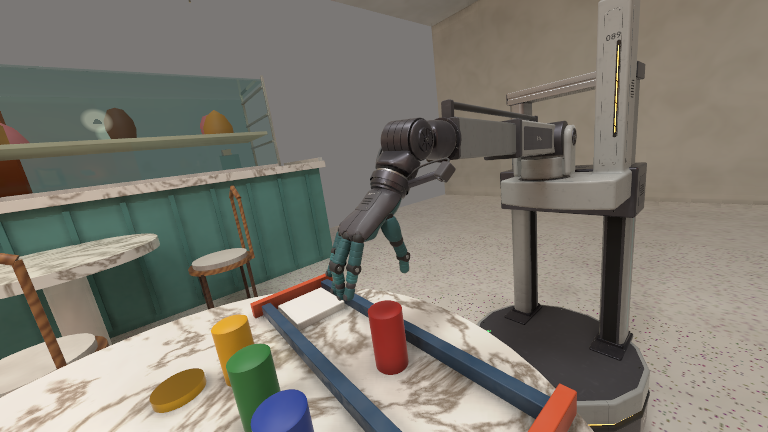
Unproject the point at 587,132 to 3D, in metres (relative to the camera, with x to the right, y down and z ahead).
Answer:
(3.079, -1.264, 4.280)

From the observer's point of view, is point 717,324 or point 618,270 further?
point 717,324

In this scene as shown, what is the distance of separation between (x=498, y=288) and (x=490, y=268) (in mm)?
371

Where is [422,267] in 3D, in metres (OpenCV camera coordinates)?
(0.371, 0.496, 2.722)

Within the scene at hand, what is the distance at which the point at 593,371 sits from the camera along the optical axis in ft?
3.339

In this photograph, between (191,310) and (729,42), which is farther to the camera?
(729,42)

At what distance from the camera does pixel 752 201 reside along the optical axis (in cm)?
324.9

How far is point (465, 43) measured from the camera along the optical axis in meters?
5.411

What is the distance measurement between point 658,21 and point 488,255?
3696 millimetres

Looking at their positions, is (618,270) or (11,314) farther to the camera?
(11,314)

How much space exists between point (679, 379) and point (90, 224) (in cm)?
356.6

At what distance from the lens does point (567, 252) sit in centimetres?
263.0

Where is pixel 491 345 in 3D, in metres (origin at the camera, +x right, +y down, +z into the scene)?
(0.186, 0.224, 0.489)

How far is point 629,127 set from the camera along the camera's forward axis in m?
0.884

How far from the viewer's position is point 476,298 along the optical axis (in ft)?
6.756

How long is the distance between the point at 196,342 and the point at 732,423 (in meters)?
1.781

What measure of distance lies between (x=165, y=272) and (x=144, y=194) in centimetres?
65.6

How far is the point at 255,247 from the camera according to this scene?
2795 mm

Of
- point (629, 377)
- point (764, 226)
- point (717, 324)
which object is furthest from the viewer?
point (764, 226)

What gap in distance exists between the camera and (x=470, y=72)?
547.0 centimetres

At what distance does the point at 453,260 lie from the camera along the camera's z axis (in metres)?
2.791

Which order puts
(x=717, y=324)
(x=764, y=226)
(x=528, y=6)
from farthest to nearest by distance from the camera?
(x=528, y=6), (x=764, y=226), (x=717, y=324)

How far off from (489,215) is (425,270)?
2.099m
